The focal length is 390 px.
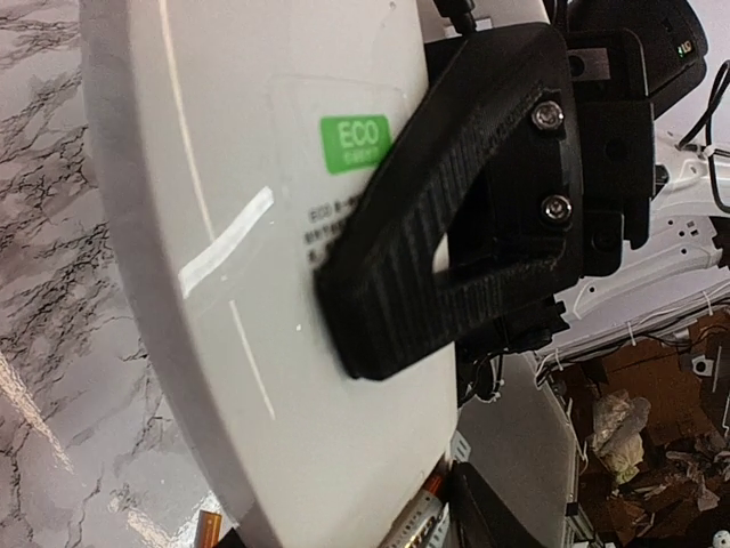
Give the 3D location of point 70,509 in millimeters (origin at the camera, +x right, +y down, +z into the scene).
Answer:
(-159, 120, 135)

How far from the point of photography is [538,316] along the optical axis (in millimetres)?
385

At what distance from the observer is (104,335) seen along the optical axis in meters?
0.190

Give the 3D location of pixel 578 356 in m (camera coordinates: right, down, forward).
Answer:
(0.397, 0.143, 0.659)

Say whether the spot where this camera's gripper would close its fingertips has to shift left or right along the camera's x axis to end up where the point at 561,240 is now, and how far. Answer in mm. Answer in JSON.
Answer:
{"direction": "right", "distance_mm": 43}

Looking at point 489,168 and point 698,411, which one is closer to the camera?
point 489,168

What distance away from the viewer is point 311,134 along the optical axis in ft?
0.127

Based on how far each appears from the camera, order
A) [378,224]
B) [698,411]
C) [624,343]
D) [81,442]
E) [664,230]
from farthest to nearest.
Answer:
[698,411]
[624,343]
[664,230]
[81,442]
[378,224]

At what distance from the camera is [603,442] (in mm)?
1556

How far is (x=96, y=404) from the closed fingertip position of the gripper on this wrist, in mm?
175

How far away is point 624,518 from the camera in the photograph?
2.216 metres

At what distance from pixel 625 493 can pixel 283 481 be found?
3.447 meters

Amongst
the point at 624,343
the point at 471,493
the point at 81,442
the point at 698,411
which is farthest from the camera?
the point at 698,411

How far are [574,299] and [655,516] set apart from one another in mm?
3776

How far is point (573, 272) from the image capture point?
8.6cm

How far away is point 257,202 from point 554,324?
410mm

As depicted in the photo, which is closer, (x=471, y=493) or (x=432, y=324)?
(x=432, y=324)

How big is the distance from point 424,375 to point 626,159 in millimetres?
76

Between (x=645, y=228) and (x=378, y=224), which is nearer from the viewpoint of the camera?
(x=378, y=224)

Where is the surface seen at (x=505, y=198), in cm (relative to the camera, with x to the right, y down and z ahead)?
(3.0, -1.9, 8.1)

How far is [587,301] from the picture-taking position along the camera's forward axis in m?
0.366

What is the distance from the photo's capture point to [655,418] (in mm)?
2034

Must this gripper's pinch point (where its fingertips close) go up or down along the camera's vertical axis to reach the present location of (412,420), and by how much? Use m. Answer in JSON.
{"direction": "up", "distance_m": 0.029}

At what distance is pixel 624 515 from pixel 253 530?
3441 millimetres

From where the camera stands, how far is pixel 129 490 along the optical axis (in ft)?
0.541

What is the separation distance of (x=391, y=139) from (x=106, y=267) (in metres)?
0.230

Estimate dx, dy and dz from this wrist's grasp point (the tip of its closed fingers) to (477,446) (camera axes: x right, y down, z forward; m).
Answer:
(0.130, 0.152, 0.346)
